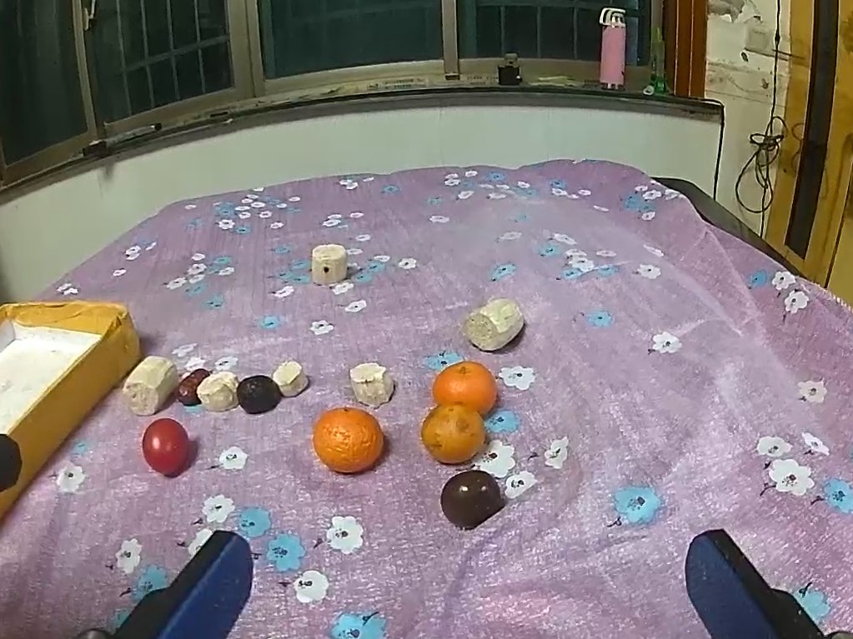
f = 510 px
Verify: width of the orange > 80 mm?
Options: Yes | No
Answer: No
How far does the orange at (347, 439) sit from the plum at (472, 497)?
Options: 32 mm | 67 mm
Answer: 67 mm
Ignore everything else; how wide is the plum?
Answer: 28 mm
